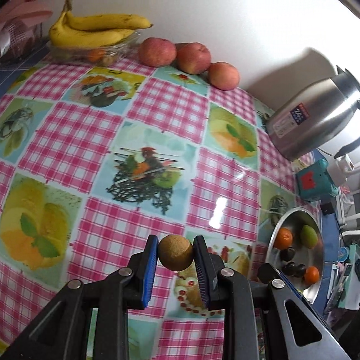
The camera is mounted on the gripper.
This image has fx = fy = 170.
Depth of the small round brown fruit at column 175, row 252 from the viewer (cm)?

9.6 centimeters.

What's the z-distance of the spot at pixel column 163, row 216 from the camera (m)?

0.201 meters.

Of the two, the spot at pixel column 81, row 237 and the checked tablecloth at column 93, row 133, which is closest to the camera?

The spot at pixel column 81, row 237.

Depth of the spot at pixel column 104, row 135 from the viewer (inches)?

8.3 inches.

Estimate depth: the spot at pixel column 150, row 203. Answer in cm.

20.2 centimeters.

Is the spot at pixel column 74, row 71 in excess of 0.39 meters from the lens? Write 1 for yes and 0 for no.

0

